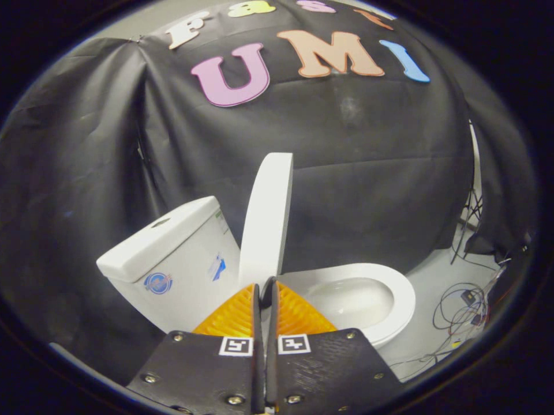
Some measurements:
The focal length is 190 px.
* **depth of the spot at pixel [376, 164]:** 65.0 centimeters
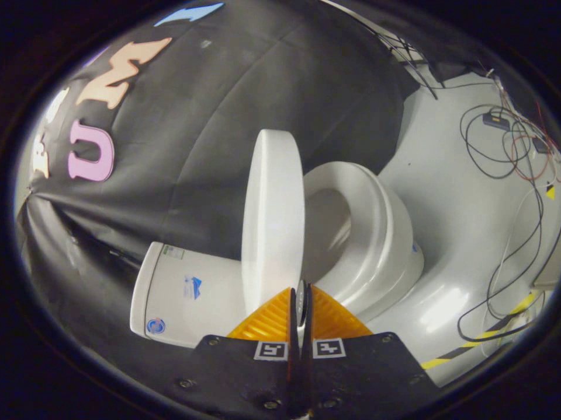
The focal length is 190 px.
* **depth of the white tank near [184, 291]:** 41.4 centimeters
